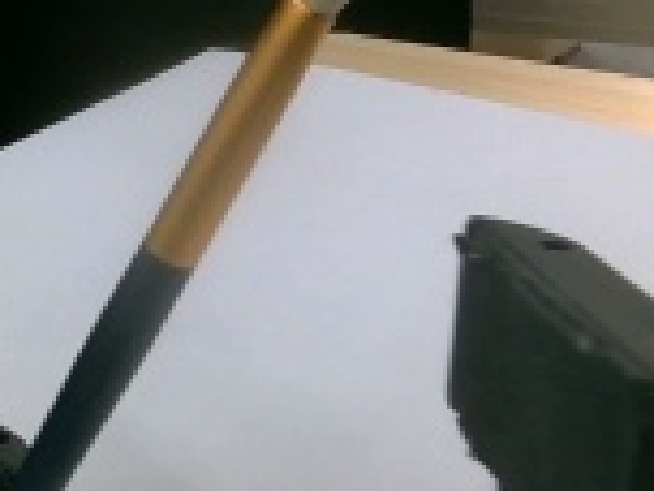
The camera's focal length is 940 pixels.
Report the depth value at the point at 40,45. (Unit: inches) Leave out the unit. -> 49.8
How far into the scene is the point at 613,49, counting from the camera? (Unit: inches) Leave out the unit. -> 66.6
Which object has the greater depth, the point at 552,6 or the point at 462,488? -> point at 552,6
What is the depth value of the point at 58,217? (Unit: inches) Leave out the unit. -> 17.7
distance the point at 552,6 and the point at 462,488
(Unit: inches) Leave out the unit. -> 61.8
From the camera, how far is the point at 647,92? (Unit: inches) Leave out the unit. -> 20.7
